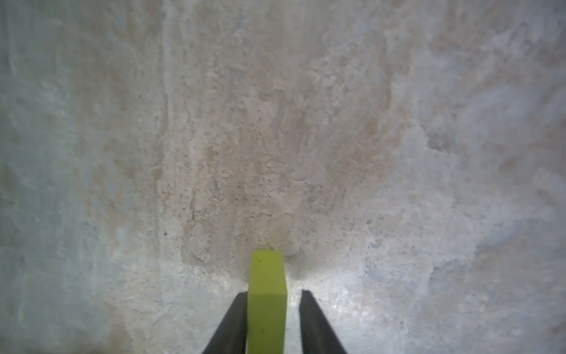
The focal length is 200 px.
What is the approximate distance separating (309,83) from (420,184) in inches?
2.68

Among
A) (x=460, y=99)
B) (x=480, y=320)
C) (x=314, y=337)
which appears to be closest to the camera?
(x=314, y=337)

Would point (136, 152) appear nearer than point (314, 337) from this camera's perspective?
No

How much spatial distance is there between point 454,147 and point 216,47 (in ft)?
0.371

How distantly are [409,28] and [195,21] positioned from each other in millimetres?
88

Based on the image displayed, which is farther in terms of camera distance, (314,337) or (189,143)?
(189,143)

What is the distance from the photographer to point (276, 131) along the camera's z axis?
90 millimetres

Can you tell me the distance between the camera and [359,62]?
0.083 metres

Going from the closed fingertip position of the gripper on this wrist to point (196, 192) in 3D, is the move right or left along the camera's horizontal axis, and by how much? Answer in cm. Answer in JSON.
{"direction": "left", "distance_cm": 3.7}

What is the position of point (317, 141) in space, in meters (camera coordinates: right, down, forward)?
(0.020, -0.020, 0.091)

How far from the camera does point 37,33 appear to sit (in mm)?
85

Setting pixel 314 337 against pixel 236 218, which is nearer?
pixel 314 337

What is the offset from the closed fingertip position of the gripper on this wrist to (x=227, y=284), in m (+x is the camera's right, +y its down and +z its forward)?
(-0.024, -0.002, 0.013)

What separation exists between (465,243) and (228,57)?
140mm

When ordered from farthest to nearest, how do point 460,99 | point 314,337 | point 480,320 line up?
point 480,320 > point 460,99 > point 314,337

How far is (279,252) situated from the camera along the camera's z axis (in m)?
0.100

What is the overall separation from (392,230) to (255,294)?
0.237 ft

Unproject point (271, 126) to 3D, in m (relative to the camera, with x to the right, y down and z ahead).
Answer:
(-0.001, -0.026, 0.090)

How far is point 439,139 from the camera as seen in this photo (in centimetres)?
8.9

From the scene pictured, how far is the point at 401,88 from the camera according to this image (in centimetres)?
8.5

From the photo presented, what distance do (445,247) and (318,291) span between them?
0.068 m

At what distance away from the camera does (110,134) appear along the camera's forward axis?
3.65 inches

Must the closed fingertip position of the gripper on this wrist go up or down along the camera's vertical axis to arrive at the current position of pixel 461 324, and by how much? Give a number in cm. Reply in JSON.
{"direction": "down", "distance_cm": 1.9}

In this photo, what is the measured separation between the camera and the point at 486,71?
8.3 cm

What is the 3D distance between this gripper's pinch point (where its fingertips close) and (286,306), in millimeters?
20

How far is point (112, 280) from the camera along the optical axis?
0.109 metres

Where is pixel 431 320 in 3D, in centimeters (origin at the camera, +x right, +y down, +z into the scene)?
(8.7, 6.8, 10.9)
